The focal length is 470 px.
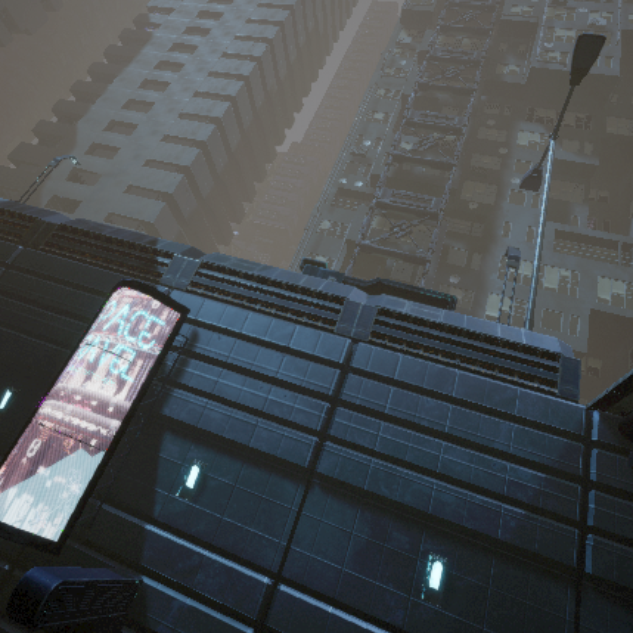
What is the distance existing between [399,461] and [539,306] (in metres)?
20.9

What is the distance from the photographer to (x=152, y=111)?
4053 centimetres

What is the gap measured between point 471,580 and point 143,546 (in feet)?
24.1

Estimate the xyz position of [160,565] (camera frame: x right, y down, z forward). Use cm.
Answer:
(-357, 559, 1124)

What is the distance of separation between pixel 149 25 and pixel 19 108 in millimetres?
40044

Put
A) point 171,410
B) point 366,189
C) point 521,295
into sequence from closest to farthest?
1. point 171,410
2. point 521,295
3. point 366,189

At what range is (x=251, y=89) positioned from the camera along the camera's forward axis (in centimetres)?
4314

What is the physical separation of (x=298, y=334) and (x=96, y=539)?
6.96m

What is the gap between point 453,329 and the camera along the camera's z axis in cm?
1370

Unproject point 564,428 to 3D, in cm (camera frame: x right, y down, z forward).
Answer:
(591, 262, 1182)

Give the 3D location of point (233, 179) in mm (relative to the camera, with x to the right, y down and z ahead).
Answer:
(-8114, -13510, 44751)

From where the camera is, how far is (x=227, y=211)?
47590 millimetres

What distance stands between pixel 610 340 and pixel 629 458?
74.0ft

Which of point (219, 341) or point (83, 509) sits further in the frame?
point (219, 341)

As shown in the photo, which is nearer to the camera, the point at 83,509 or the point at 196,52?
the point at 83,509

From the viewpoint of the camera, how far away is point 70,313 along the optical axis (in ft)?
47.9

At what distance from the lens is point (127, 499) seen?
1215 cm

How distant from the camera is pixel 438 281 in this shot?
99.2ft

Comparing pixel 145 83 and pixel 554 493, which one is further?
pixel 145 83

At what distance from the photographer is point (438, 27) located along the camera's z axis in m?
38.4

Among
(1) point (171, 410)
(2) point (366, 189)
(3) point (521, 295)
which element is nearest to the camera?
(1) point (171, 410)

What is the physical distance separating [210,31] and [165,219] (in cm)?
2378

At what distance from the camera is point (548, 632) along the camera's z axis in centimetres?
1033
